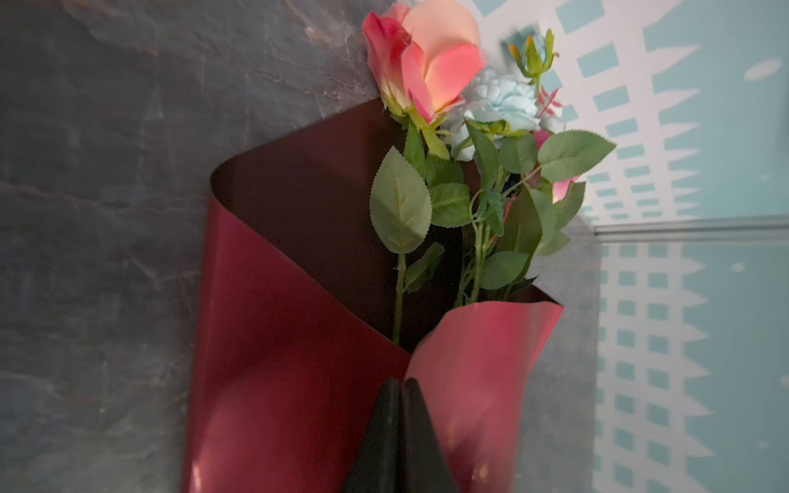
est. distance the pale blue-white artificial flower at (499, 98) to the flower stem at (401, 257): 12.9 cm
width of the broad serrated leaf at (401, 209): 3.8 cm
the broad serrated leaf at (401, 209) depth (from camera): 17.3 cm
